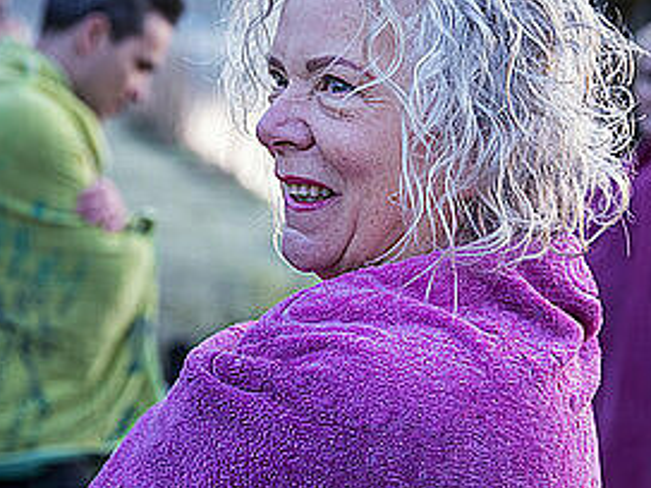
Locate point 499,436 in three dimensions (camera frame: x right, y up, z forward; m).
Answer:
(0.17, -0.19, 1.32)

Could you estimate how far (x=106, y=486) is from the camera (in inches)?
58.3

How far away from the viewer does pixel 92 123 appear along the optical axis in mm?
3419

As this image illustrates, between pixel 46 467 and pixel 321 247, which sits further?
pixel 46 467

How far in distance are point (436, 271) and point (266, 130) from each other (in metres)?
0.24

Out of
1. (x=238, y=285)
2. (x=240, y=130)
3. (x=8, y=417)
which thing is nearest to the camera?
(x=240, y=130)

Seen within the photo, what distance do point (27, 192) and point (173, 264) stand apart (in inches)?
337

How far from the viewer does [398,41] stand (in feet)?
4.61

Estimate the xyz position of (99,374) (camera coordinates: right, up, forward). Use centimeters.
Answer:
(-54, -31, 332)

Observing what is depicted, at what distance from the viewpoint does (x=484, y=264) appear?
1.43 m

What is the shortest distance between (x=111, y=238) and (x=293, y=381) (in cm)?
209

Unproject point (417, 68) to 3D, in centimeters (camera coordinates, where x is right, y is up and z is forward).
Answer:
(9, 18, 139)

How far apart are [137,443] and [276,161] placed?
13.4 inches

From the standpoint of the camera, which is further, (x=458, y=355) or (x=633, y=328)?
(x=633, y=328)

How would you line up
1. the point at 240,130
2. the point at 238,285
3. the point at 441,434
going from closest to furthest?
the point at 441,434
the point at 240,130
the point at 238,285

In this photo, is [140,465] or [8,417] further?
[8,417]

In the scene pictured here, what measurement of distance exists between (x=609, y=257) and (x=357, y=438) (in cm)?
231

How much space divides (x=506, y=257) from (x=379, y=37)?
0.27 meters

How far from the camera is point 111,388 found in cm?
334

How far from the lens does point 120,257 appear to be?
3363 millimetres

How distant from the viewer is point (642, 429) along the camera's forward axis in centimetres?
340

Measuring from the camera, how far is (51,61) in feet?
11.2

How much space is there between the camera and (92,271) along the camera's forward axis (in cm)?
331
